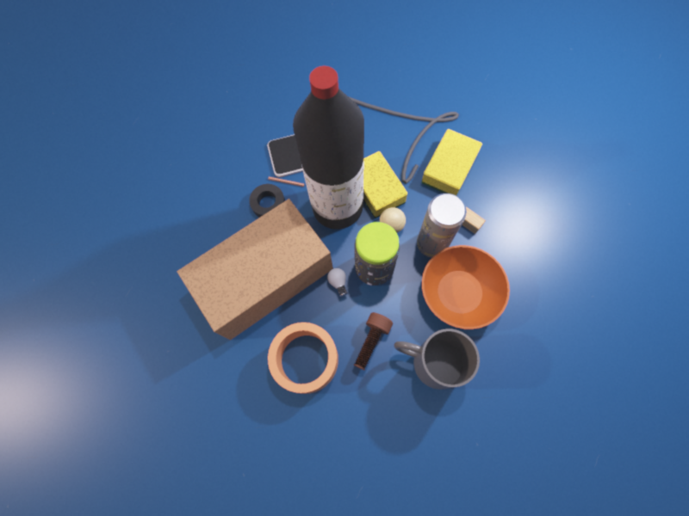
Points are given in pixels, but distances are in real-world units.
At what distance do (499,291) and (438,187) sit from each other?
0.669 ft

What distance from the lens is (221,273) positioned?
2.065 ft

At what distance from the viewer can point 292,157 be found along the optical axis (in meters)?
0.773

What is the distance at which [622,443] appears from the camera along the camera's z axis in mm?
614

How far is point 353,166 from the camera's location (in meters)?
0.562

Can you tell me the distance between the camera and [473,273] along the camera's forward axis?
2.281ft

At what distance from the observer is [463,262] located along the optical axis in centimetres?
69.4

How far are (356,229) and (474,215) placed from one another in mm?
194

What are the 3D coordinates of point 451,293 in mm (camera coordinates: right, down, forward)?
(171, 57, 688)

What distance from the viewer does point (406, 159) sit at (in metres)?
0.766

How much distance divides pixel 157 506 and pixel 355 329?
374mm

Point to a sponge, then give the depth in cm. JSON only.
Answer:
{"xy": [381, 186], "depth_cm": 71.8}

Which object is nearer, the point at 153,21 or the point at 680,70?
the point at 680,70

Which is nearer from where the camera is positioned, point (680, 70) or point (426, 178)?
point (426, 178)

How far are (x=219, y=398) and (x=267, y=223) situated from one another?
275mm

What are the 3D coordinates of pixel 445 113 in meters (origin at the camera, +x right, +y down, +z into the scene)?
(0.187, -0.268, 0.796)

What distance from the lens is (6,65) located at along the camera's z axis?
2.865 feet

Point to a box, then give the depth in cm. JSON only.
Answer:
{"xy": [256, 270], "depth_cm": 62.9}

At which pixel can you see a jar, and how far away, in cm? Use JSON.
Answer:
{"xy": [375, 253], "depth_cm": 59.1}

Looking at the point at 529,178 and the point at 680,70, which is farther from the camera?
the point at 680,70
